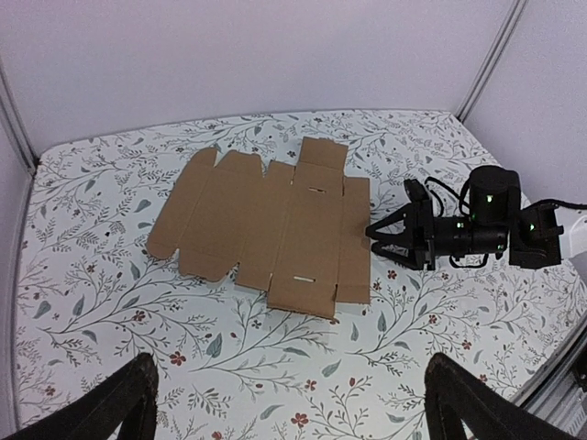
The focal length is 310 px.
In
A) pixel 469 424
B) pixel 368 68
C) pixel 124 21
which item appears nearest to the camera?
pixel 469 424

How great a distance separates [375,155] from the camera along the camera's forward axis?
0.64 meters

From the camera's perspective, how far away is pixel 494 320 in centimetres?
43.7

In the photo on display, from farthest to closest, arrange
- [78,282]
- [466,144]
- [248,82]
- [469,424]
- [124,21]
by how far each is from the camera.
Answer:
[466,144], [248,82], [124,21], [78,282], [469,424]

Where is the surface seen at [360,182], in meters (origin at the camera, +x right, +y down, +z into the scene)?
(0.129, -0.060, 0.563)

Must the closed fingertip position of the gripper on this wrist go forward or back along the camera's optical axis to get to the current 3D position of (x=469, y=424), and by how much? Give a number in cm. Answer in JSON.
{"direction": "back", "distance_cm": 3.1}

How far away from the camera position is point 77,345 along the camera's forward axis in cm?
31.2

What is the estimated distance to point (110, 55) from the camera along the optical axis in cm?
43.6

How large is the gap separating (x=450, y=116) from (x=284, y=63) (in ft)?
1.89

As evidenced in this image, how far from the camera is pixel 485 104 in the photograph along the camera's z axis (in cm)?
81.3

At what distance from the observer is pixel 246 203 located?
499 millimetres

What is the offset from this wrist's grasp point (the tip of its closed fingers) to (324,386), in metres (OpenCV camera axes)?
(0.041, 0.158, 0.252)

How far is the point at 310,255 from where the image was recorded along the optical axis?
45.7cm

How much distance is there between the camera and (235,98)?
61.2 centimetres

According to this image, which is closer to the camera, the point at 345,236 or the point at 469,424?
the point at 469,424

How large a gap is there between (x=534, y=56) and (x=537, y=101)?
0.425 ft

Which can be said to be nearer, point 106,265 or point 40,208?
point 106,265

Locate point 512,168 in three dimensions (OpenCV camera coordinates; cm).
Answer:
(66.3, -14.1, 76.9)

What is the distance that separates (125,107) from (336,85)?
46.0cm

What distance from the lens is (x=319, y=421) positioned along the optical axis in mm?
316

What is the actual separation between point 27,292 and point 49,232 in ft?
0.35

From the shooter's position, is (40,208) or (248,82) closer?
(40,208)

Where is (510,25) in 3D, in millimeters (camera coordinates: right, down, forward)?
(628, -543, 625)

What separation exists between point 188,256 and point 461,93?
908mm

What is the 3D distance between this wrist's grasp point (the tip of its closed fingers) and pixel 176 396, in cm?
29.7

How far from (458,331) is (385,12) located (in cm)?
63.0

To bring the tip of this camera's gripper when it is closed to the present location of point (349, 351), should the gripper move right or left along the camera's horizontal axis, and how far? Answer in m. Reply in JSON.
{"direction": "right", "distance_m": 0.077}
